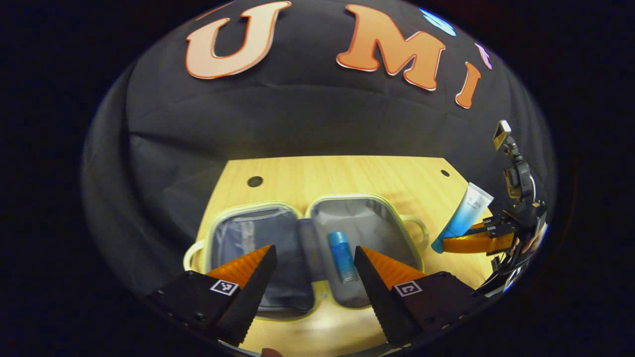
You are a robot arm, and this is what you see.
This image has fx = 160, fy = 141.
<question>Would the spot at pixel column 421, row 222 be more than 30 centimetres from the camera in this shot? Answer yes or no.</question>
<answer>Yes.</answer>
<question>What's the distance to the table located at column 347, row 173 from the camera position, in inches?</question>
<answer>23.6 inches.</answer>
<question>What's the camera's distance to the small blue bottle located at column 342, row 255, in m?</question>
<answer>0.308 metres.</answer>
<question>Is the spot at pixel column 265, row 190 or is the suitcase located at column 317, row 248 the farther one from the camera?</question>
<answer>The spot at pixel column 265, row 190.</answer>
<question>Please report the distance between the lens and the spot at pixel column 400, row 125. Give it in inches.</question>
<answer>20.9 inches.</answer>
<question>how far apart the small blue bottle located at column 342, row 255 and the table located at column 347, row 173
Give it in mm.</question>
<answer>369 millimetres.</answer>
